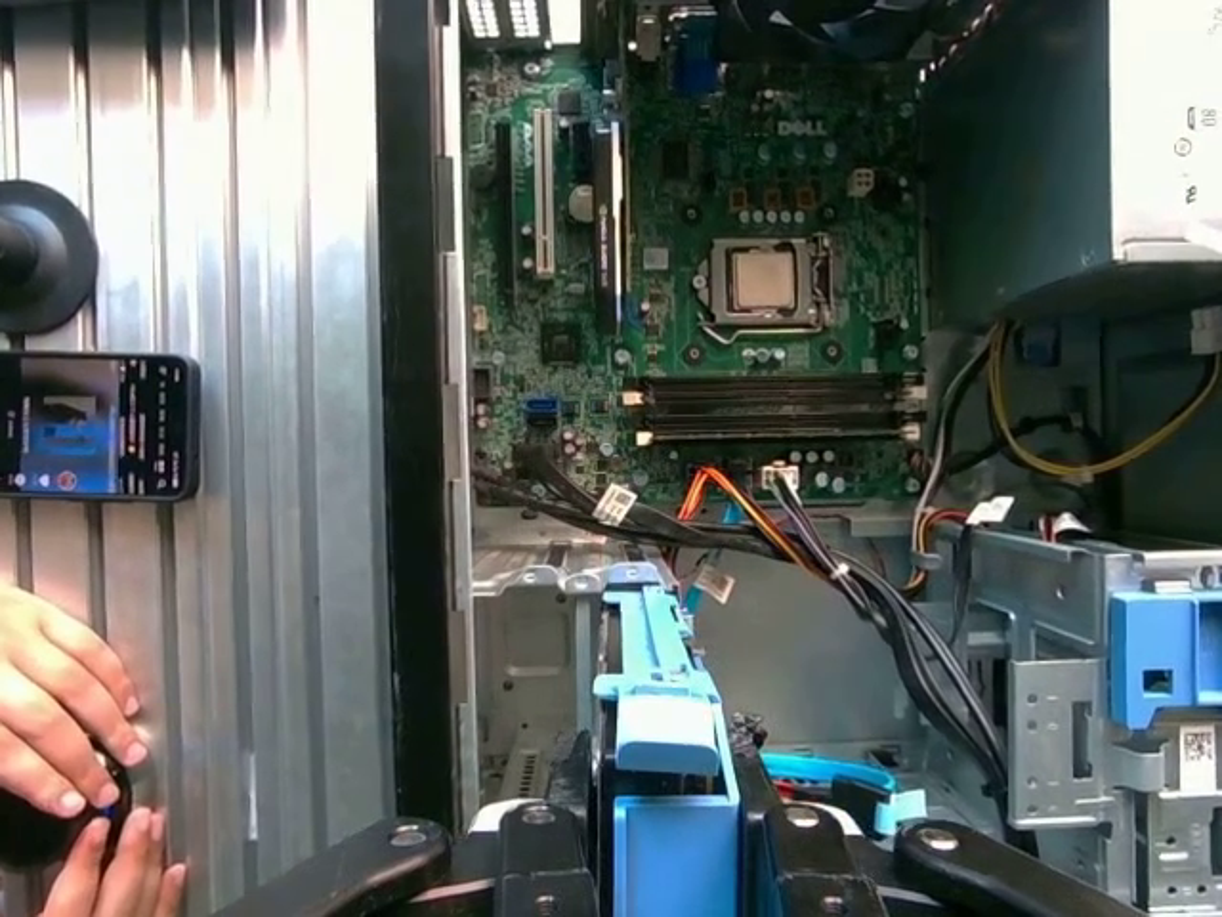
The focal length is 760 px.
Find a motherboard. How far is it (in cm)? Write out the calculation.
Position in the image: (694, 239)
Edge pixels: (695, 67), (695, 465)
Span in the image = 465 − 67 = 398 px
Real span ≈ 20.8 cm
Distance = focal length × real span / span in the image = 760 × 20.8 / 398 = 39.7 cm
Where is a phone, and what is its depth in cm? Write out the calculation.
Position in the image: (100, 425)
Edge pixels: (98, 500), (100, 355)
Span in the image = √((100 − 98)² + (500 − 355)²) = 145 px
Real span ≈ 7.8 cm
Distance = focal length × real span / span in the image = 760 × 7.8 / 145 = 40.9 cm
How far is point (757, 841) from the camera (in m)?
0.118
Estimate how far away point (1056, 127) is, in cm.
29.8
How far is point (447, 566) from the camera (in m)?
0.250
